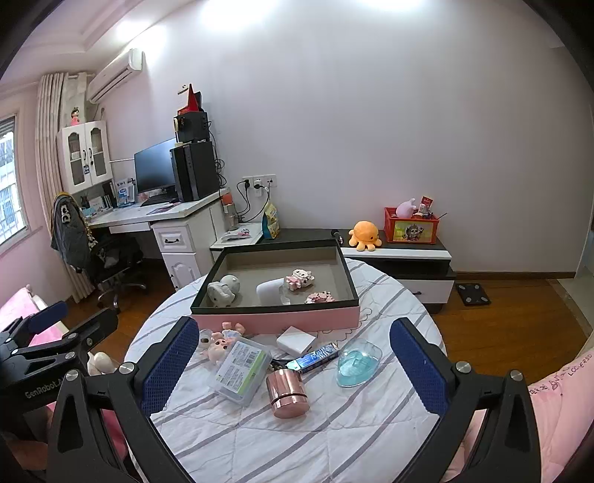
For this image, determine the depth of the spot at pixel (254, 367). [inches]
10.6
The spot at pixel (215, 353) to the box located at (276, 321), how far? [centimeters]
11.0
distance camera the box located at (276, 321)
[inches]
14.0
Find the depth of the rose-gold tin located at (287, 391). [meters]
0.233
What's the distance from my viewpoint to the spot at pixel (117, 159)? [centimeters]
169.6
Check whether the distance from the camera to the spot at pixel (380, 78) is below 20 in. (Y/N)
N
